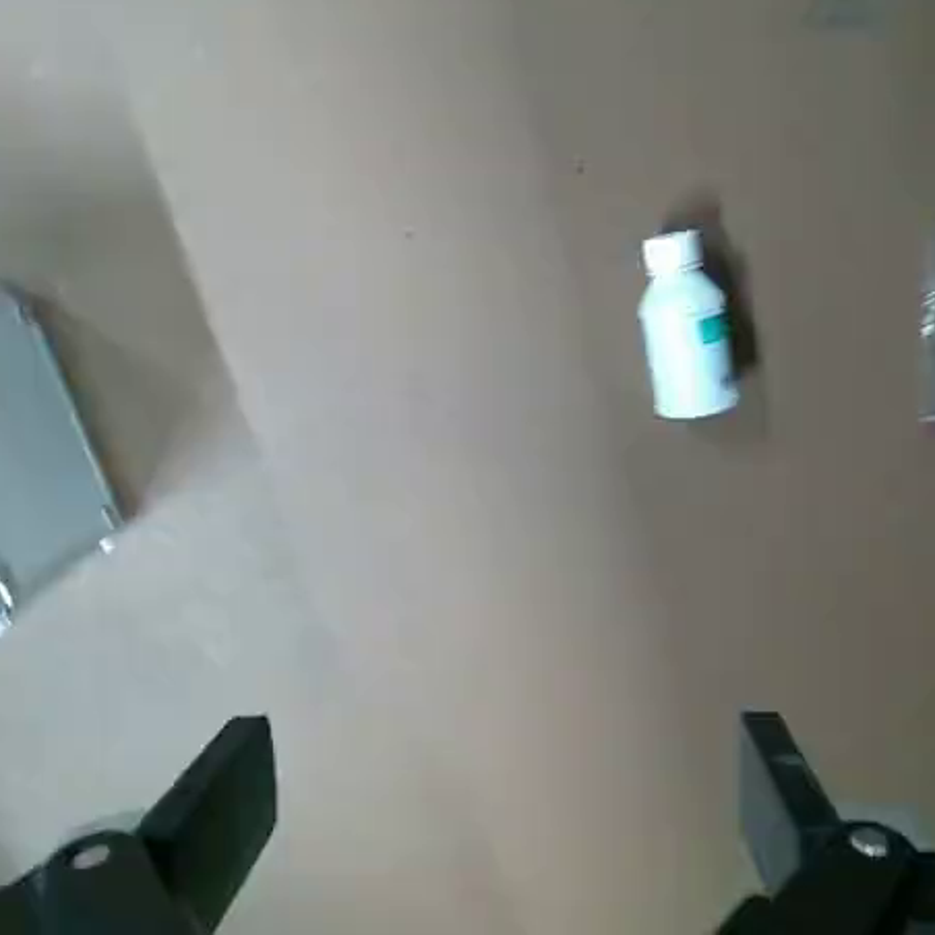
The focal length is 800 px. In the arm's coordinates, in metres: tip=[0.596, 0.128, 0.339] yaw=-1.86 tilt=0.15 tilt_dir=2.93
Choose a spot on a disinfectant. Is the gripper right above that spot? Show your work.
Disinfectant: at (683, 332)
Going straight down, the gripper lands at: (537, 385)
Error right in the image ~ 0.081 m
Error up in the image ~ 0.036 m
Image right, in the arm's axes = (cos(yaw), sin(yaw)) = (cos(-1.86), sin(-1.86)) = (-0.285, -0.958)
Image up, in the arm's axes = (-sin(yaw), cos(yaw)) = (0.958, -0.285)
Move = error right * image right + error up * image up = 0.081 * (-0.285, -0.958) + 0.036 * (0.958, -0.285) = (0.011, -0.088) m
Target = tip + move = (0.596, 0.128) + (0.011, -0.088) = (0.607, 0.040) m
Length of the move = sqrt(0.011**2 + (-0.088)**2) = 0.089 m
Lined up (within 0.02 m)? 0.089 >= 0.02, so no
